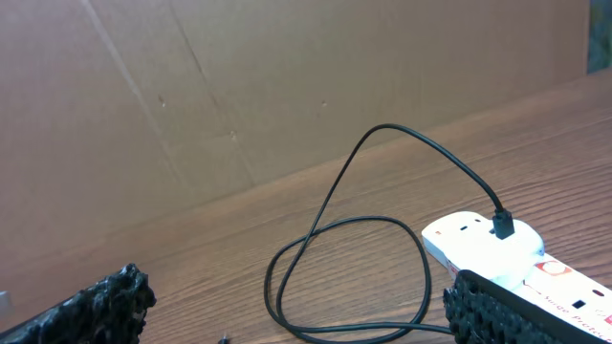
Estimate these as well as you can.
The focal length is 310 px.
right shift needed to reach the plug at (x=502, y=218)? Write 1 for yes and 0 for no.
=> 1
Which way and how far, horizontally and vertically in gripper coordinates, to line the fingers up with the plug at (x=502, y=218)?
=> right: 15.4 cm and down: 6.2 cm
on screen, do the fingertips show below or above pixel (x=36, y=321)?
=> above
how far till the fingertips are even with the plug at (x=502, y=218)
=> 13.2 cm
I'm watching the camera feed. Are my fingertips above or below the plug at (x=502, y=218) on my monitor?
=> below
